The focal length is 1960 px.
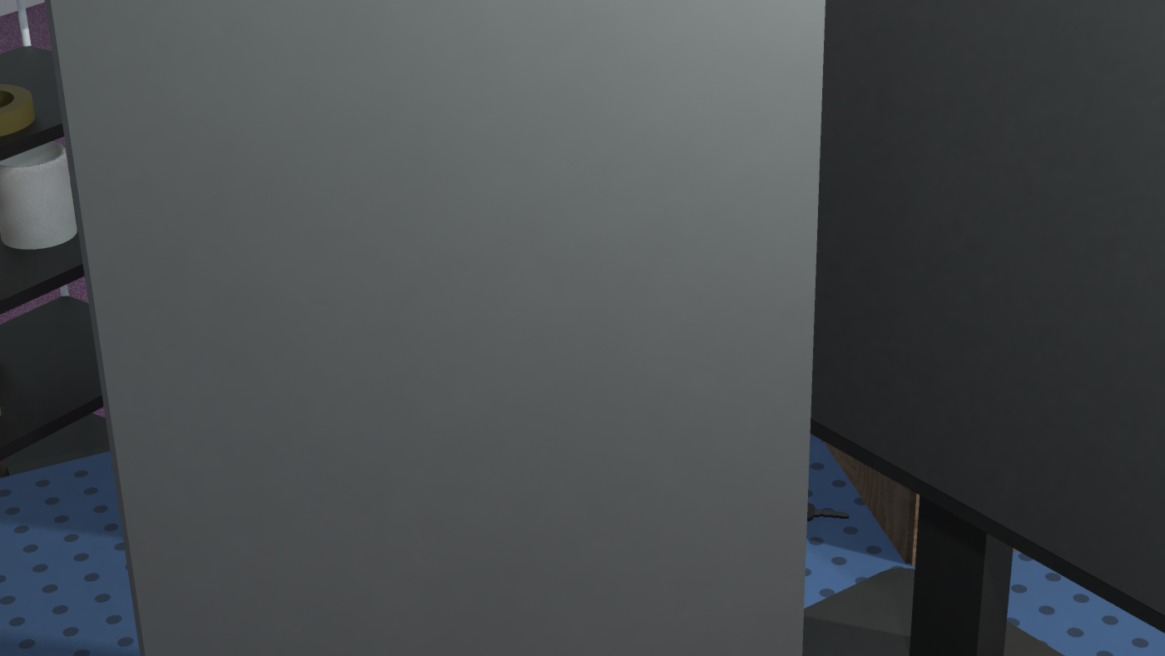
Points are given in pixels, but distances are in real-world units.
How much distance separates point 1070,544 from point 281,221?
20.04 inches

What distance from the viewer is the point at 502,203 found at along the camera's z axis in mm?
804

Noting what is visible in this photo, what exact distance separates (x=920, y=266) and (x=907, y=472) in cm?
13.6

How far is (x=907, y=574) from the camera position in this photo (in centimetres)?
133.4

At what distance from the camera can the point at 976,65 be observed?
3.427ft

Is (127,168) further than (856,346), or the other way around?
(856,346)

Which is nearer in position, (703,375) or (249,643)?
(703,375)

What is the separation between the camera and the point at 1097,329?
3.372 ft

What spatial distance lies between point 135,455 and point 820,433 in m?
0.513

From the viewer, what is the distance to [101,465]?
59.36 inches

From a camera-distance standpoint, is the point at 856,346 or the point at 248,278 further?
the point at 856,346

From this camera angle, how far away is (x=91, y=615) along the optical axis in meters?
1.327

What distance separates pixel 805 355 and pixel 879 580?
53.5 centimetres

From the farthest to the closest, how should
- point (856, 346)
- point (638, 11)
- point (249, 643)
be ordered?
point (856, 346) > point (249, 643) > point (638, 11)

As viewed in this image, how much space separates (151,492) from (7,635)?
49.1cm

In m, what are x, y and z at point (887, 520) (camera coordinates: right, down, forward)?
(0.216, 0.136, 1.391)

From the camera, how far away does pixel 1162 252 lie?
3.207 feet

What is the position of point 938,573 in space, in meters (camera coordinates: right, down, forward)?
(0.218, 0.150, 1.204)

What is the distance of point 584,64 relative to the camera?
2.546ft

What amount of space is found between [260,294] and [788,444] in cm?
23.5

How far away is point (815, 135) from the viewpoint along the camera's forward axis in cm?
78.4

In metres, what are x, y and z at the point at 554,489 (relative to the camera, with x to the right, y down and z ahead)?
(-0.012, 0.071, 0.864)

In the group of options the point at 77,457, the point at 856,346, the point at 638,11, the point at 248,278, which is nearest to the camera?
the point at 638,11
